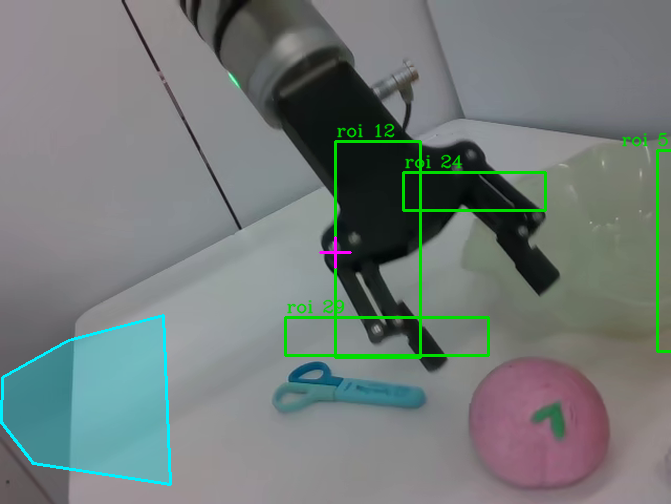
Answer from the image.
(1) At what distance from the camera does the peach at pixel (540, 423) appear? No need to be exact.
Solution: about 304mm
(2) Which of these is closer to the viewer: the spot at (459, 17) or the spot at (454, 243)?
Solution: the spot at (454, 243)
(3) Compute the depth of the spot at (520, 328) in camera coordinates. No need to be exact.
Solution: about 448mm
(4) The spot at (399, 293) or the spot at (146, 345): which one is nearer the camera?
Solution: the spot at (399, 293)
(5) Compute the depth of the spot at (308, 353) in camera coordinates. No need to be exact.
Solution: about 525mm
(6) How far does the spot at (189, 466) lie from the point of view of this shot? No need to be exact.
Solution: about 454mm
